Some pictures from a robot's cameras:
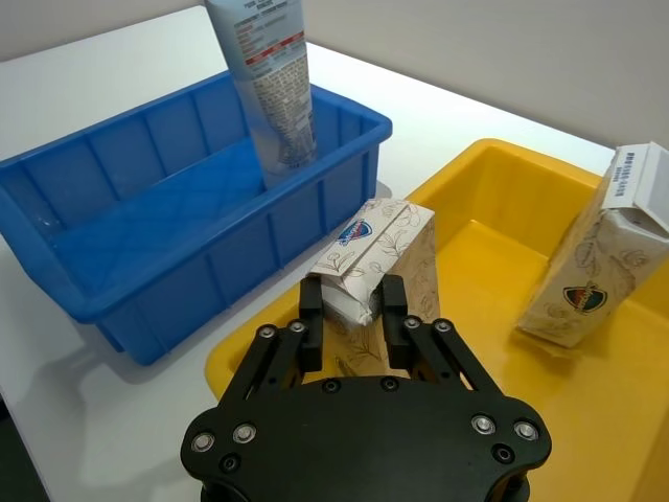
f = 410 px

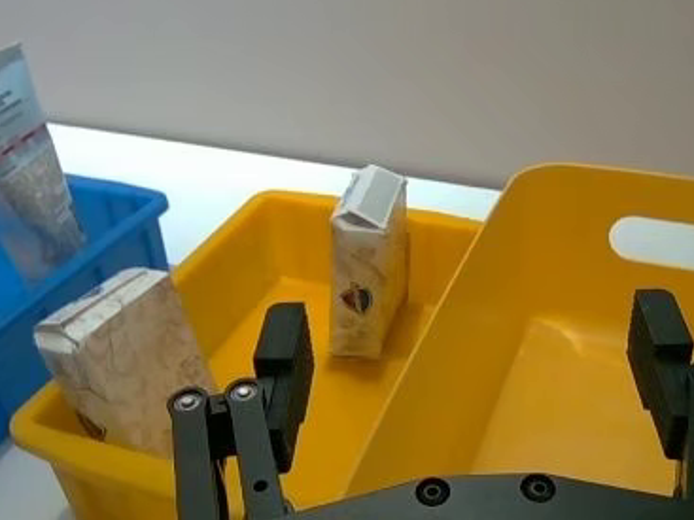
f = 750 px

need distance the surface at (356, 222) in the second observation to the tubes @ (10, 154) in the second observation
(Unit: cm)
Approx. 20.7 centimeters.
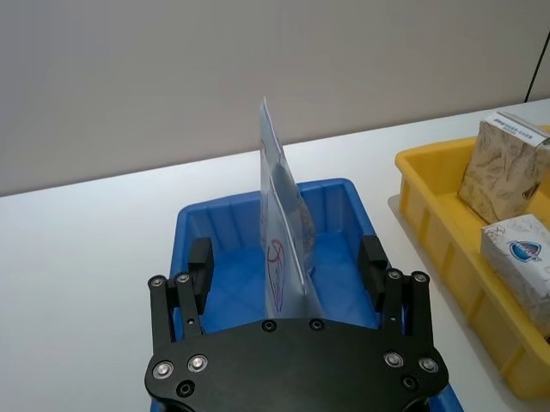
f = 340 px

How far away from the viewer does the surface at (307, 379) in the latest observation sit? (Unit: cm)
Approx. 9.9 centimeters.
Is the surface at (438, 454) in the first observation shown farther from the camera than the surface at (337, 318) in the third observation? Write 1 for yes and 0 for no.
0
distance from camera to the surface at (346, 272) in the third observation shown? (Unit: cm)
Approx. 36.7 centimeters.
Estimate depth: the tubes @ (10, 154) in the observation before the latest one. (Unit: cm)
Approx. 45.0 centimeters.
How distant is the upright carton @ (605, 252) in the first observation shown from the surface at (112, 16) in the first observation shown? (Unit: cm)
Approx. 74.4 centimeters.
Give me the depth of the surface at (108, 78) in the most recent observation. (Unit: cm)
Approx. 42.1 centimeters.
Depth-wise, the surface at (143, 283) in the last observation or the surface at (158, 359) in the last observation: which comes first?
The surface at (158, 359) in the last observation.
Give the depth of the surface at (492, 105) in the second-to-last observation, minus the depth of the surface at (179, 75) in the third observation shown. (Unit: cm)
11.1 centimeters.
